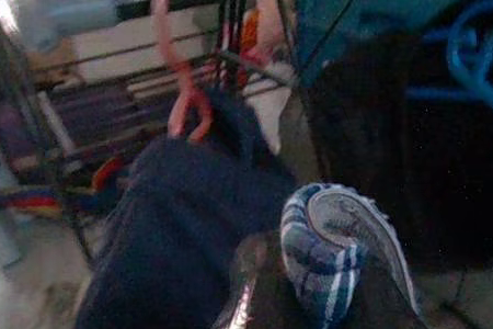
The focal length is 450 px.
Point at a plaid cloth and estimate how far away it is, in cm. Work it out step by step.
Position in the image: (322, 267)
Opposite edges: (290, 279), (366, 255)
Apparent span = √((366 − 290)² + (279 − 255)²) = 80 px
True span ≈ 1.2 cm
Distance from the camera = focal length × true span ÷ apparent span = 450 × 1.2 ÷ 80 = 6.8 cm
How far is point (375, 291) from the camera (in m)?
0.07
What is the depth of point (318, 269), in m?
0.07
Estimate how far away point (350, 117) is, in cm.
53.4
